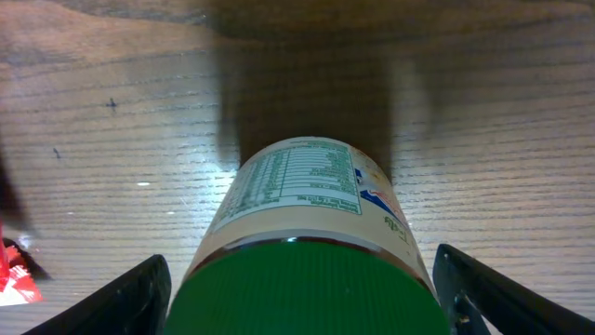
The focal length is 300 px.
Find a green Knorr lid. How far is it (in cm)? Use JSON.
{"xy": [290, 288], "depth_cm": 5.4}
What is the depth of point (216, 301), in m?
0.055
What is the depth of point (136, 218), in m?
0.141
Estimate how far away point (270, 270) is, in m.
0.057
